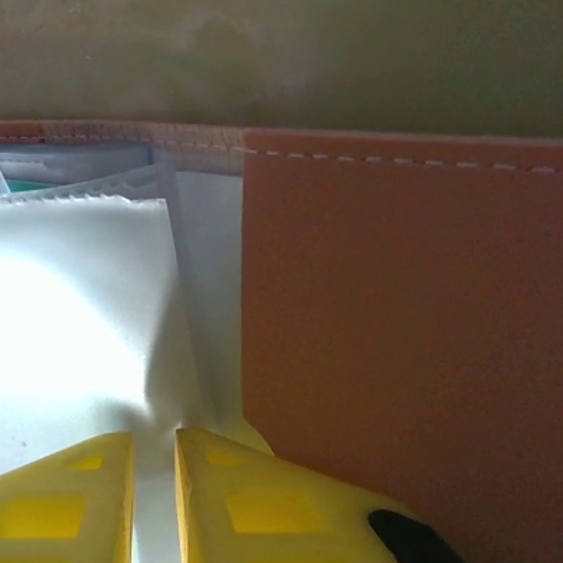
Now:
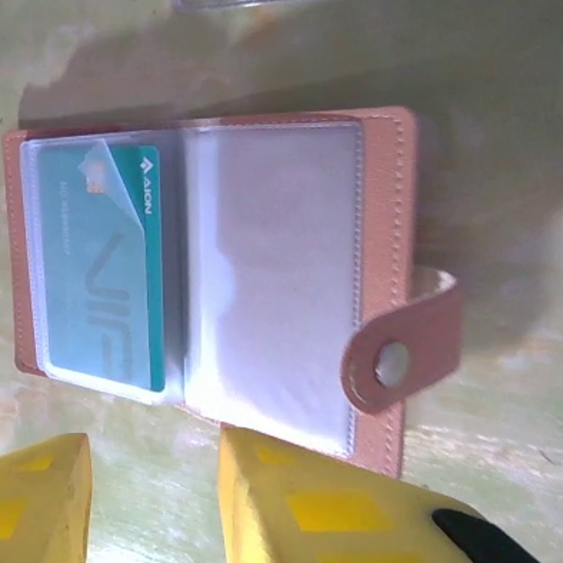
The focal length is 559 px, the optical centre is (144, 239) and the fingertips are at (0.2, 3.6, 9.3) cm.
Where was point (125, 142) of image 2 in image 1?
[34, 174]
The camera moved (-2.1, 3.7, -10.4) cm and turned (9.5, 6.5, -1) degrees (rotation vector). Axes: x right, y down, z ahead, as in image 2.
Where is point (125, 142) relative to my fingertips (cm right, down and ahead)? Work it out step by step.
In image 1: (34, 174)
Lens distortion: small
With the camera's turn undone = (34, 174) rotated by (-9.5, -6.5, 1) degrees = (-33, 264)
Disparity in x = -33 - 125 = -158 px
Pixels from centre = -33 - 144 = -177 px
Depth = (focal length * move right - pixels from centre * move ahead) / disparity = (559 * (-2.1) - (-177) * (-10.4)) / (-158) = (-1173.9 - 1840.8) / (-158) = -3014.7 / (-158) = 19.1 cm
Right of the camera = (x - centre x) * depth / focal length = (125 - 144) * 19.1 / 559 = -0.6 cm
Down from the camera = (y - centre y) * depth / focal length = (142 - 239) * 19.1 / 559 = -3.3 cm
Offset = (right, down, depth) - fingertips = (-0.6, -3.3, 19.1) - (0.2, 3.6, 9.3) = (-0.8, -6.9, 9.8) cm
Between the fingers? no
